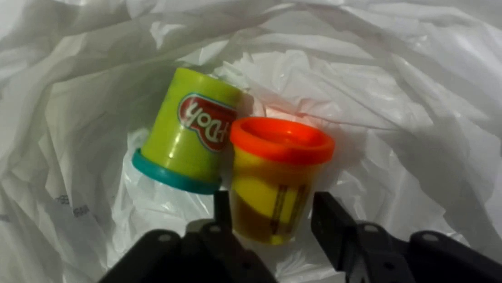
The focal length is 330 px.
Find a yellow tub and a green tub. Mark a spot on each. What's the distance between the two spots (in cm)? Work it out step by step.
Yellow tub: pixel (269, 187), depth ≈ 15.4 cm
Green tub: pixel (183, 133), depth ≈ 16.1 cm
Gap in the image plane ≈ 4.8 cm
Depth gap = 16.1 − 15.4 = 0.7 cm
Distance = √(gap in the image plane² + depth gap²) = √(4.8² + 0.7²) = 4.9 cm
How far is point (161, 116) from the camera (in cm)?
16.6
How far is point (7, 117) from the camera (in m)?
0.14
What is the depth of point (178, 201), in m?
0.21
